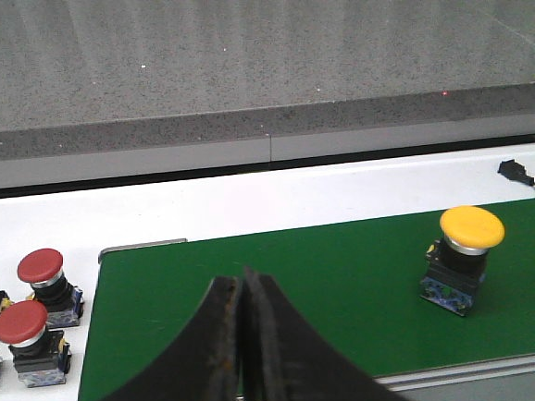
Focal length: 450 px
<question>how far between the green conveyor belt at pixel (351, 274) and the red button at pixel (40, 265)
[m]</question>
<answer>The distance is about 0.262 m.</answer>
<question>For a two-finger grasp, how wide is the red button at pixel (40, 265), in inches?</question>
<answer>Looks like 1.5 in.</answer>
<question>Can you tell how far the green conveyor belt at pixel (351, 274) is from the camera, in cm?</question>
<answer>Approximately 37.0 cm.</answer>
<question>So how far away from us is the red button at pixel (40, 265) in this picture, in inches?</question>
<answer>15.4 in from the camera.</answer>
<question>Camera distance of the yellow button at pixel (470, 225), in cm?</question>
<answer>30.6 cm or so.</answer>
